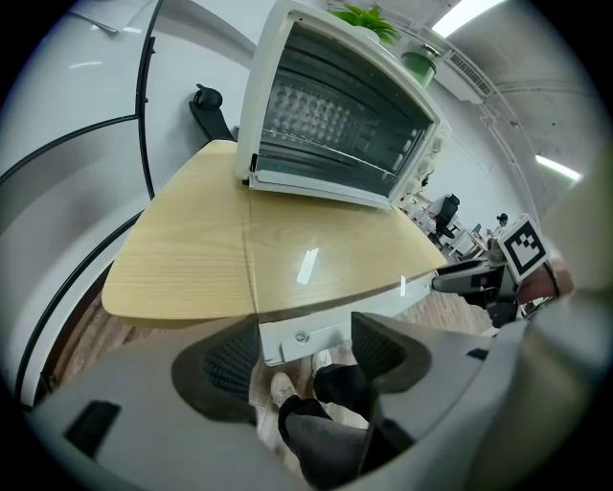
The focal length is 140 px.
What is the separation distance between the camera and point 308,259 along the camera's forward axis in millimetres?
159

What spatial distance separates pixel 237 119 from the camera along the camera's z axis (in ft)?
3.736

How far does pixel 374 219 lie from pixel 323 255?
190 mm

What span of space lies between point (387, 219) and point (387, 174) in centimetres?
10.5

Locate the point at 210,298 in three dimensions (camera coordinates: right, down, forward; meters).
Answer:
(-0.075, 0.044, 0.099)

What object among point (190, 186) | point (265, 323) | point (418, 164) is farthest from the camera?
point (418, 164)

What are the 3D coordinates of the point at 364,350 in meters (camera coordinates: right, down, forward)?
(0.034, 0.061, 0.068)

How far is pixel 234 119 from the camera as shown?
1098 millimetres

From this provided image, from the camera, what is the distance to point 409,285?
0.182 m

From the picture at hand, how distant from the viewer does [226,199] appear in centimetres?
18.7

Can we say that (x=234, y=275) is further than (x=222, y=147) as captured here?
No

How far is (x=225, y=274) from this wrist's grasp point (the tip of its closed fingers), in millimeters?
82

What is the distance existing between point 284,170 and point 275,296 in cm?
19.5

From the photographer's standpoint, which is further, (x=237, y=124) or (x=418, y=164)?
(x=237, y=124)

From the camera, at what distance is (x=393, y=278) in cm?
18.1

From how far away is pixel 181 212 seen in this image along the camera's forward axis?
0.146 m

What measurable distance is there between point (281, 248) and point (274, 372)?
0.734 m

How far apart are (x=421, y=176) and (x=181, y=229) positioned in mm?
478

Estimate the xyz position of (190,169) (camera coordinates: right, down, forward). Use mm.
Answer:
(-225, -146, 222)

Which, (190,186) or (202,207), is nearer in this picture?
(202,207)

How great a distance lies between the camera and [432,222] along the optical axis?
7.819 feet

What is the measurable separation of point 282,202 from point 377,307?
19.4 centimetres

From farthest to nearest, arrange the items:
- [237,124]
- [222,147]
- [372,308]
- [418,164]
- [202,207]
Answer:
[237,124], [222,147], [418,164], [202,207], [372,308]

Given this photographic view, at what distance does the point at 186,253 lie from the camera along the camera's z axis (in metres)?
0.116

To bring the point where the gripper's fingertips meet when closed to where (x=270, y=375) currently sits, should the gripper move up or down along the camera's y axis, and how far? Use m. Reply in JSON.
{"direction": "down", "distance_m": 0.570}

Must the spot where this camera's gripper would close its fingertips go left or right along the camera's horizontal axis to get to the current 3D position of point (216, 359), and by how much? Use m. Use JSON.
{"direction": "left", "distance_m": 0.047}

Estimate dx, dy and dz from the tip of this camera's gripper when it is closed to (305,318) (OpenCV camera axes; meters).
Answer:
(-0.008, 0.011, 0.004)
